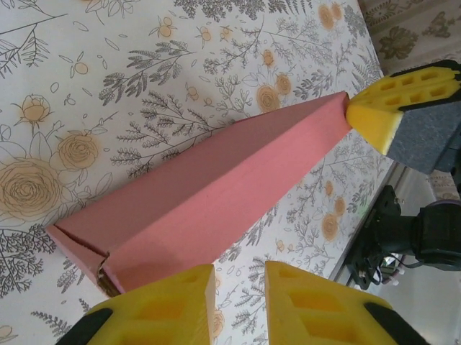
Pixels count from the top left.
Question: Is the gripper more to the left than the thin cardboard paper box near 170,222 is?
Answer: no

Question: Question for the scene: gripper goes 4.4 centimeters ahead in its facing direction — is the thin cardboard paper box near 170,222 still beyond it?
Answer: no

